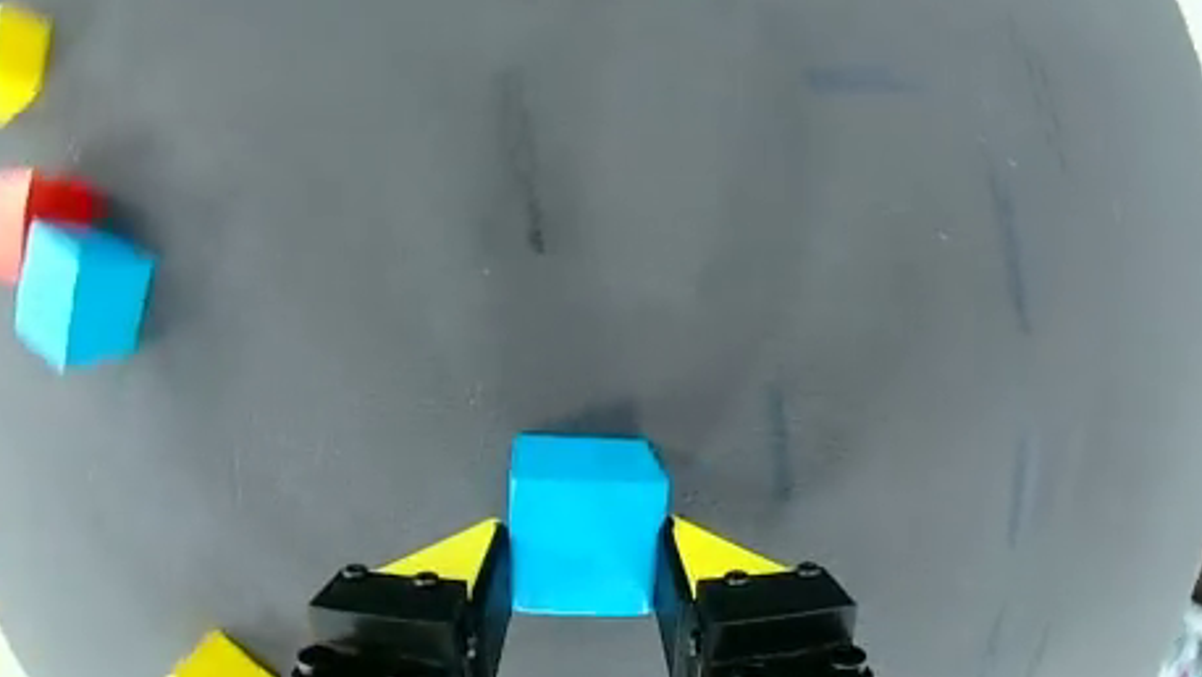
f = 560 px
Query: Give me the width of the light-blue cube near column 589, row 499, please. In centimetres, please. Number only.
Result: 2.8
